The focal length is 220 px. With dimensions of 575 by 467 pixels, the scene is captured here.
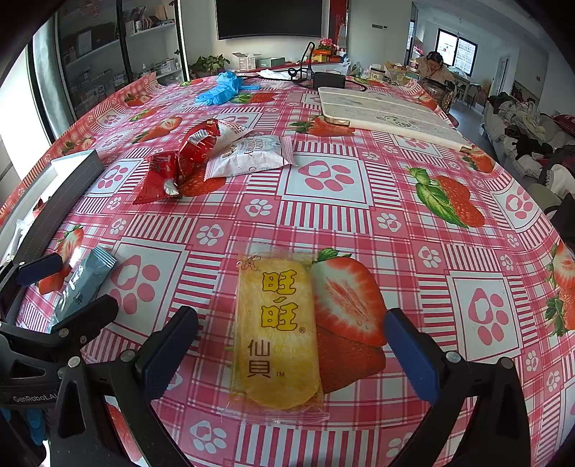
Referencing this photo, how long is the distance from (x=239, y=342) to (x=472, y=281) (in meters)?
0.162

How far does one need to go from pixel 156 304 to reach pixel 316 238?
111 mm

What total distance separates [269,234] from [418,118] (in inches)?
13.13

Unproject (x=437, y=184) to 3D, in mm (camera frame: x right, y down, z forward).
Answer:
(152, -62, 184)

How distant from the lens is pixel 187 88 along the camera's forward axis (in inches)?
17.65

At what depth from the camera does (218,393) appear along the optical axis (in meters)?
0.088

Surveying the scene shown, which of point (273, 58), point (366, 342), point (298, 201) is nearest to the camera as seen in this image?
point (366, 342)

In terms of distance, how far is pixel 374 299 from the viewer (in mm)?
119

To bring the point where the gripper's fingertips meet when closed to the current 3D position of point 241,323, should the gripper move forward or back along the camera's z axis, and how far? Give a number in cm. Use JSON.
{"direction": "back", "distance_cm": 3.1}

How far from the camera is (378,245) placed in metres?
0.141

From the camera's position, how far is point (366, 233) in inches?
5.78

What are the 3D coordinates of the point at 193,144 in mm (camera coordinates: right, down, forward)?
(-82, -87, 163)

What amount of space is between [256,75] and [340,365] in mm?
609

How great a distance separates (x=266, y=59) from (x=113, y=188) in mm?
2546

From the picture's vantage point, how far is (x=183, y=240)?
0.468 ft

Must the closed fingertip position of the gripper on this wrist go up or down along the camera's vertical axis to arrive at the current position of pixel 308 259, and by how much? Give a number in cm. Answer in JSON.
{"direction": "up", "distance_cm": 2.8}

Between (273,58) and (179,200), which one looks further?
(273,58)

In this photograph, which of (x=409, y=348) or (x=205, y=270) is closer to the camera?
(x=409, y=348)

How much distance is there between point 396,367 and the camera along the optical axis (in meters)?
0.094

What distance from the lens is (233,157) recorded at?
0.555ft

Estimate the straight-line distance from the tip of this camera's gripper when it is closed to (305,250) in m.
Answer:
0.036

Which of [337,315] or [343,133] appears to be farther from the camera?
[343,133]

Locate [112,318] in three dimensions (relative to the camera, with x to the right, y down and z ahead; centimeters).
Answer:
(-11.3, 4.7, 10.2)

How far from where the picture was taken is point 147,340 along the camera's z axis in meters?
0.070

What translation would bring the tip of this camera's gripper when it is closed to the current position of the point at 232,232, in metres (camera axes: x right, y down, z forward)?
(-0.040, -0.046, 0.017)

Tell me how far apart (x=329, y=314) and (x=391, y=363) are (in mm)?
45

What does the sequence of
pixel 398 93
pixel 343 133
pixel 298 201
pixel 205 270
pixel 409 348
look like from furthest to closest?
pixel 398 93, pixel 343 133, pixel 298 201, pixel 205 270, pixel 409 348
